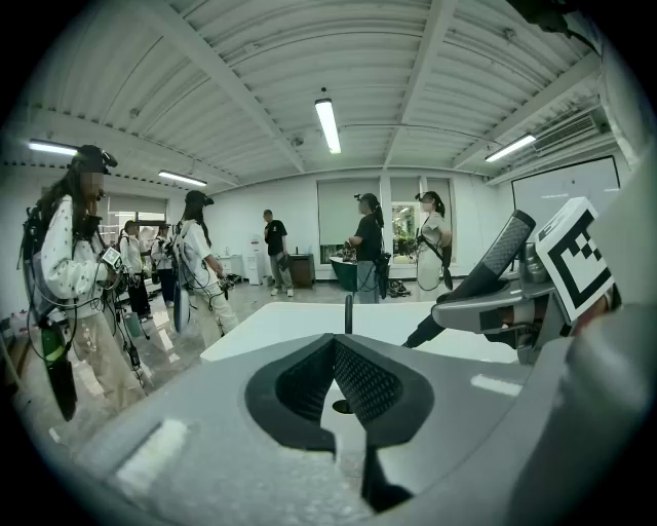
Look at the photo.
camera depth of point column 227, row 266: 350 cm
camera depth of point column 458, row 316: 12 cm
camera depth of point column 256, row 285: 354 cm
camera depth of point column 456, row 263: 308 cm
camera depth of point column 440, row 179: 303 cm
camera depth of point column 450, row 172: 291 cm
